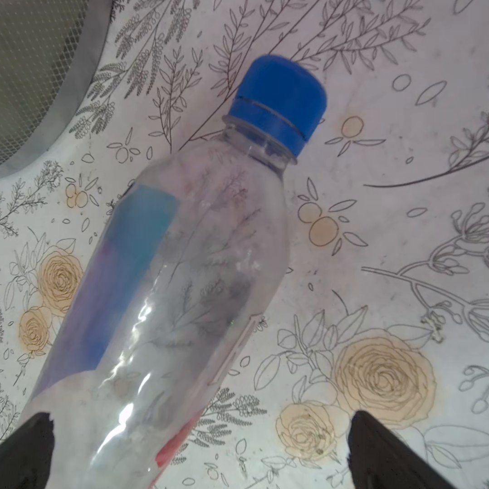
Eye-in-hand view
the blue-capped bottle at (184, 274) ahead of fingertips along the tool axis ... 2.3 centimetres.
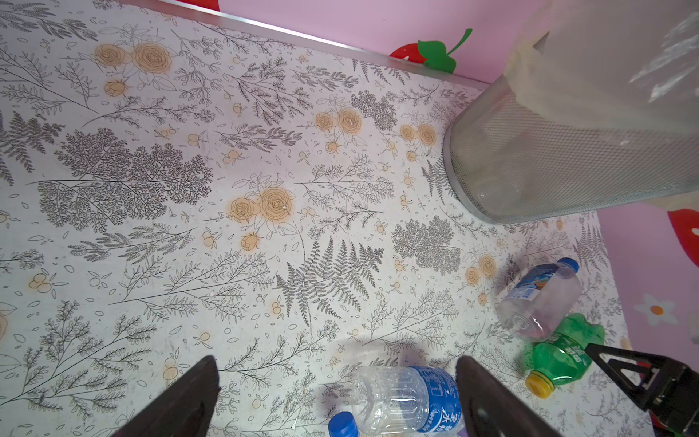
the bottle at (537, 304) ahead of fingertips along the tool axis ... 21.4 centimetres.
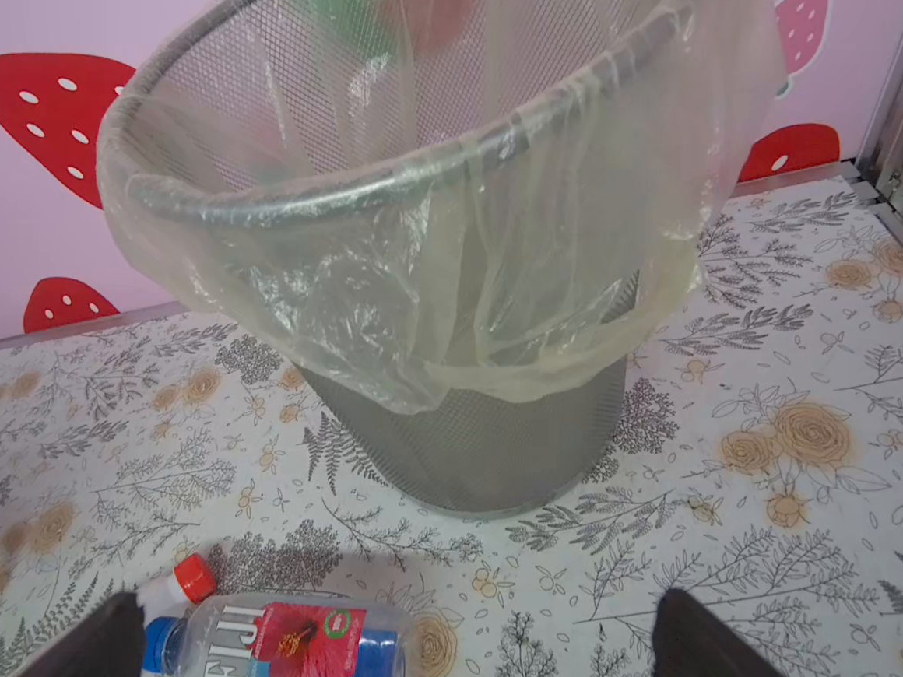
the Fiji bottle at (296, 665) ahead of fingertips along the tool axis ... 11.6 centimetres.
